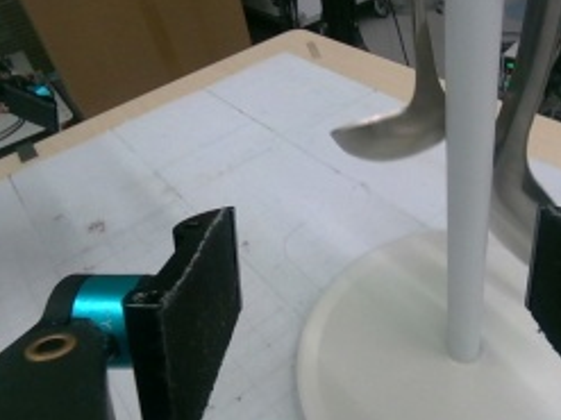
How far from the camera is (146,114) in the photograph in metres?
0.64

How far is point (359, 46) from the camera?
1577 millimetres

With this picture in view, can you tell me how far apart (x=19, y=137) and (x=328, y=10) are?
50.25 inches

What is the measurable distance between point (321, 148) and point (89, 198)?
0.24 metres

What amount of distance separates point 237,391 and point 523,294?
19.4 centimetres

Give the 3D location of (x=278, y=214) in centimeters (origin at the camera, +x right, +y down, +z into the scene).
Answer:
(-0.1, 0.4, 43.9)

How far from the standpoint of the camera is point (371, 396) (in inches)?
10.98

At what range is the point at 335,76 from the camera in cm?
62.5

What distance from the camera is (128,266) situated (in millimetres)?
431

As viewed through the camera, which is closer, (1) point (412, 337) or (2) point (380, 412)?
(2) point (380, 412)

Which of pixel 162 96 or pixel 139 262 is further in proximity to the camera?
pixel 162 96

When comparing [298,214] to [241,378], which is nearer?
[241,378]

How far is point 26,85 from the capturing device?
0.38 metres

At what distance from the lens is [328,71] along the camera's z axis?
636 mm

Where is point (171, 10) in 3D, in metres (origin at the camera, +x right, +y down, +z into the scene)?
(-0.407, -0.756, 1.937)

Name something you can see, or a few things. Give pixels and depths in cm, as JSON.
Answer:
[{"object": "pole", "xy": [473, 155], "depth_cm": 18.7}]

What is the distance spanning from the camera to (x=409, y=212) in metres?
0.40

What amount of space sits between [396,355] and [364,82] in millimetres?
424
